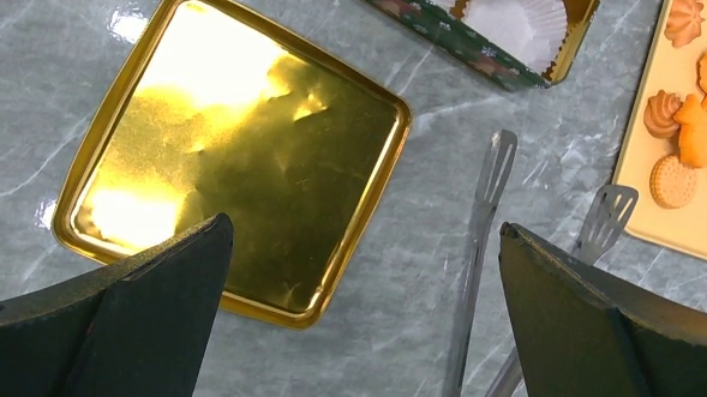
In this photo, the way the tray at pixel (690,232) must go, left or right, to reach the gold lid is left.
Carrying the tray at pixel (690,232) to the tin at pixel (420,22) means a horizontal move to the left in the frame.
Sliding the gold lid over to the tin at pixel (420,22) would move it in the image in this vertical direction: up.
In image terms, the vertical direction the tray at pixel (690,232) must move to reach the tin at pixel (420,22) is up.
